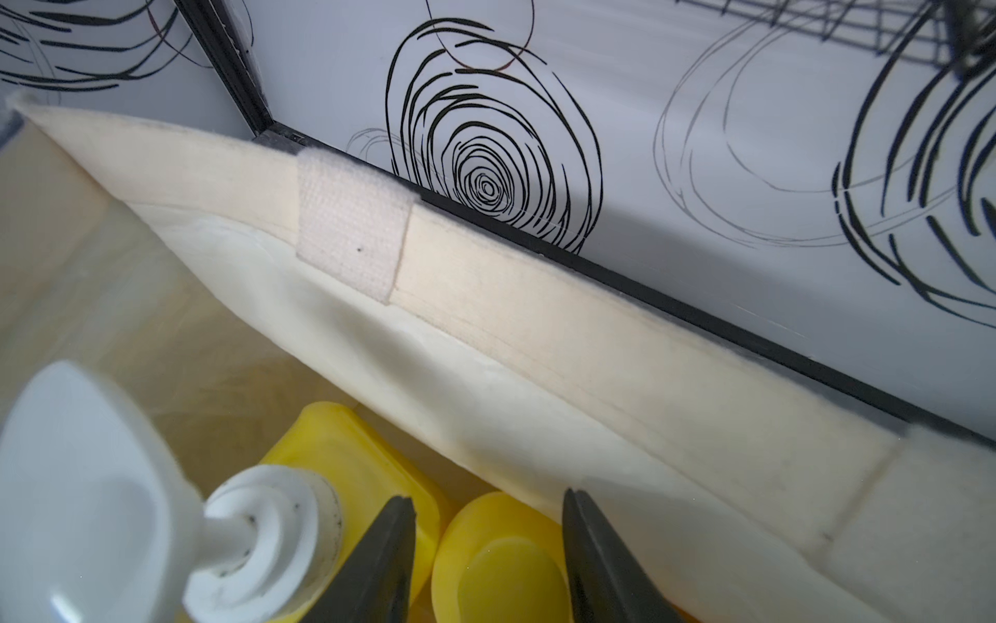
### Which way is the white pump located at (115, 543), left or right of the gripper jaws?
Left

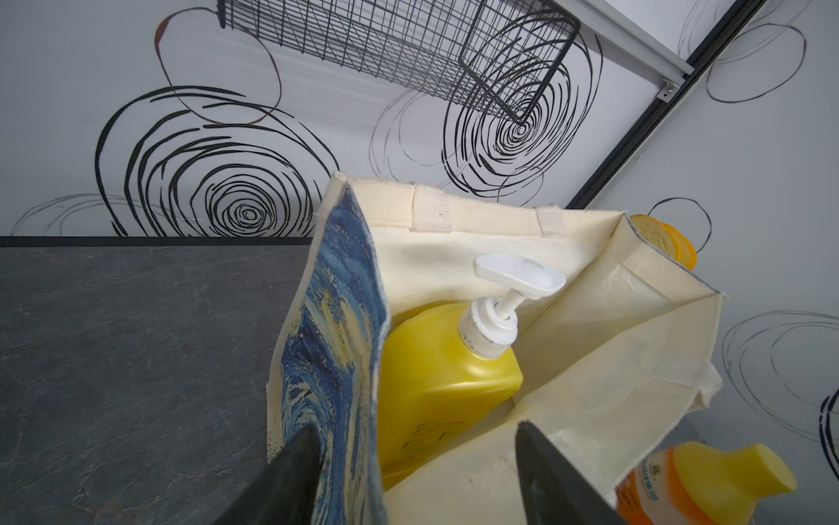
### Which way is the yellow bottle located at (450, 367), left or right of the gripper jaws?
Right

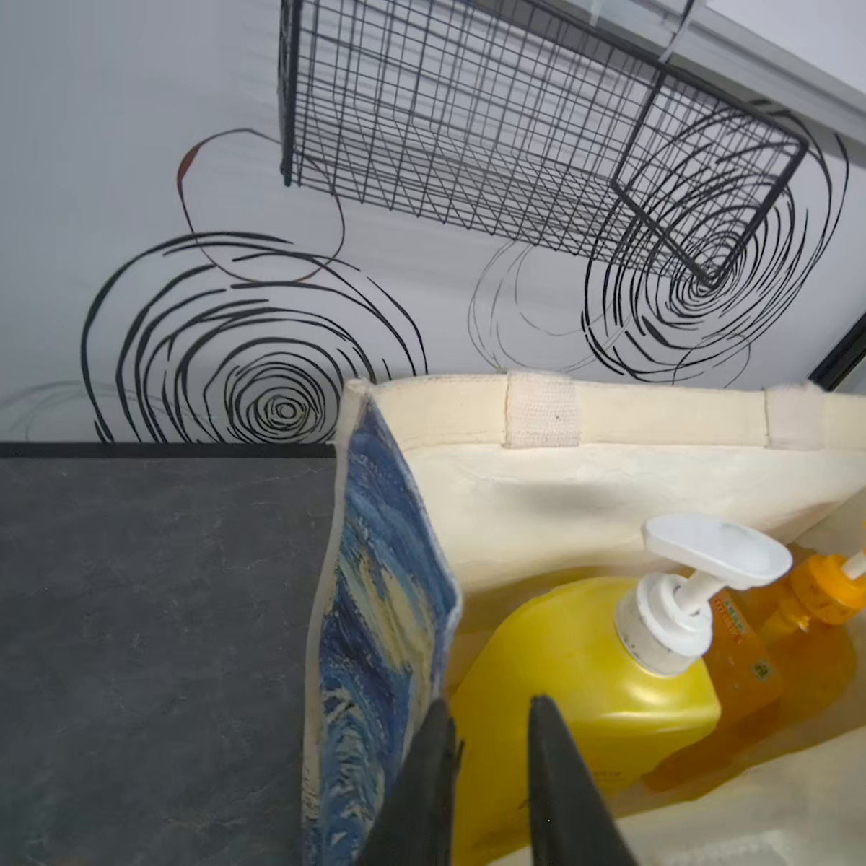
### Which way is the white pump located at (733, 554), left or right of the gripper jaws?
Right

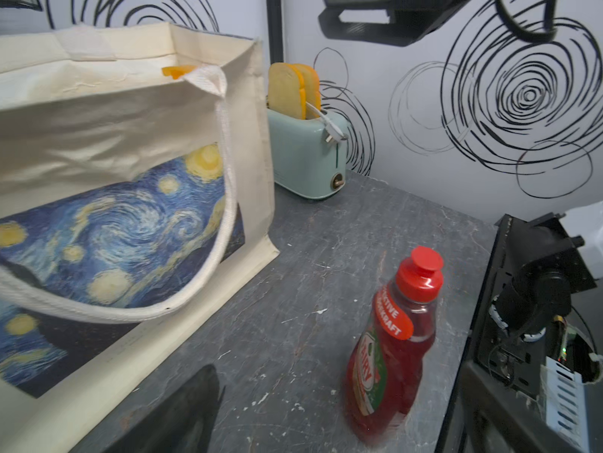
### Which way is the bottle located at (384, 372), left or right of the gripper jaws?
Right

